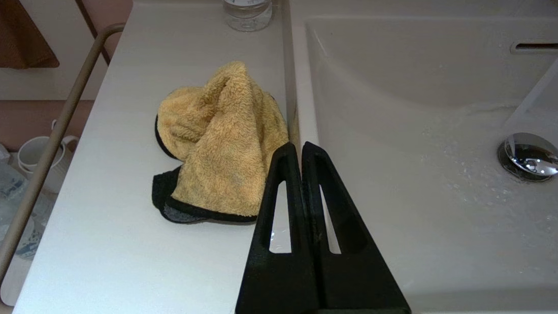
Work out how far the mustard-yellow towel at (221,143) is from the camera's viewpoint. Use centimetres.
26.7
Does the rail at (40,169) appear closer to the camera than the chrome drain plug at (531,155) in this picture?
yes
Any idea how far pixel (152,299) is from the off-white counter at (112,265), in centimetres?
4.7
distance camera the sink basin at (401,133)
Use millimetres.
434
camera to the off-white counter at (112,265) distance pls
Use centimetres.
26.6
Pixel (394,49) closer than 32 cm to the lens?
no
